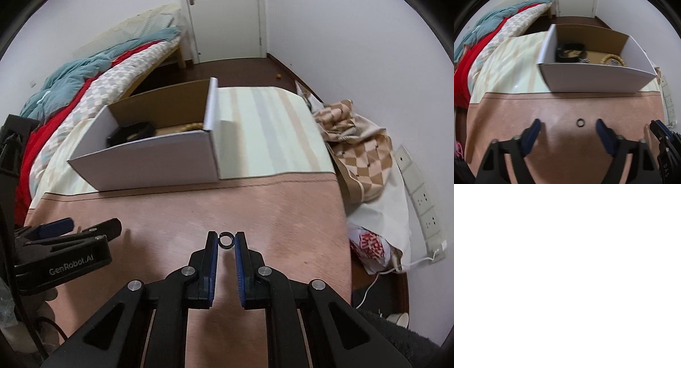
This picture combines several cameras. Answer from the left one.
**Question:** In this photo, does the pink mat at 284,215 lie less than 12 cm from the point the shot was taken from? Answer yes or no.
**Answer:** no

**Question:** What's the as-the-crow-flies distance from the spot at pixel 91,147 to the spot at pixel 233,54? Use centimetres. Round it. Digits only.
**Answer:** 226

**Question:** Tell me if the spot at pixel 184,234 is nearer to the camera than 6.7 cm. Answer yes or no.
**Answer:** no

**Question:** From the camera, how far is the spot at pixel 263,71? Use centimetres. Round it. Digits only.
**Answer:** 141

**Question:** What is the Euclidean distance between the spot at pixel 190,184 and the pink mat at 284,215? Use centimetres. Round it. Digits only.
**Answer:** 10

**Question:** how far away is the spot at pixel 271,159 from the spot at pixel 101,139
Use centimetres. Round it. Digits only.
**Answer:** 24

